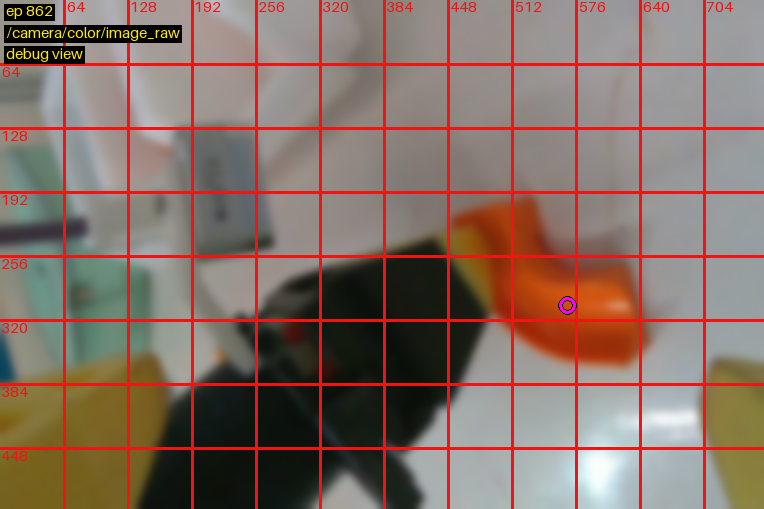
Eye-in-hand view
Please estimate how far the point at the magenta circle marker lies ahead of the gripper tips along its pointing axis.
~9.4 centimetres
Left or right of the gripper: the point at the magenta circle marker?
right
